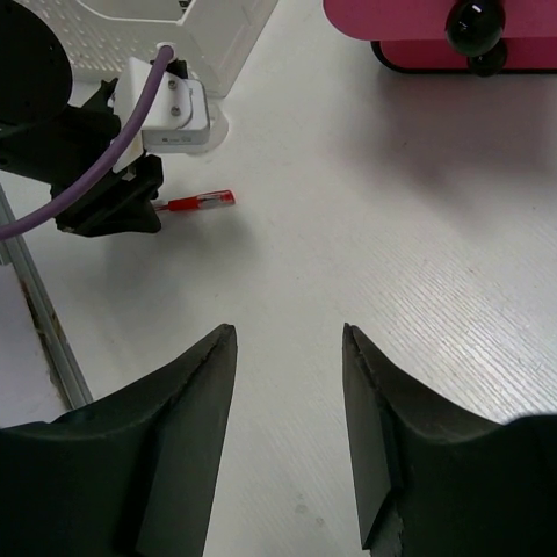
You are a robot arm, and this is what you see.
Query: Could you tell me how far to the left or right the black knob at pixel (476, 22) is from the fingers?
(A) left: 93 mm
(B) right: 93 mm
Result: (B)
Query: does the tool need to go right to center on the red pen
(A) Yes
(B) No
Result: (B)
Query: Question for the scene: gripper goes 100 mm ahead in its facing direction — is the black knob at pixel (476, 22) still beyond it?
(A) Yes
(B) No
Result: (A)
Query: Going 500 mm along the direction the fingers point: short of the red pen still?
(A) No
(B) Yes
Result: (A)
